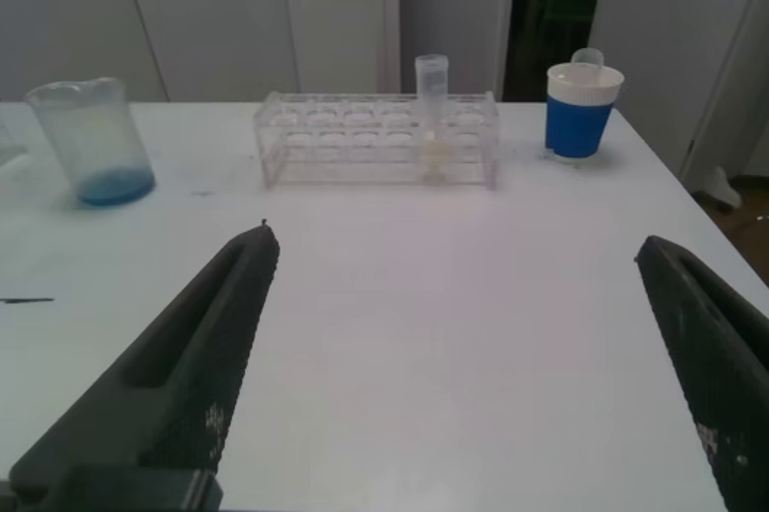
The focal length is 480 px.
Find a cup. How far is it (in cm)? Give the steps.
Position in the image: (585, 82)
Opposite edges: (583, 158), (586, 49)
Apparent size = sqrt((586 - 583)^2 + (158 - 49)^2) = 109 px
Actual size: about 11.4 cm
Distance = focal length * actual size / apparent size = 480 * 11.4 / 109 = 50.2 cm
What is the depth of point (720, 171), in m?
1.695
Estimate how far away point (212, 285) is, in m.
0.095
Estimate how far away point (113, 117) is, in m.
0.432
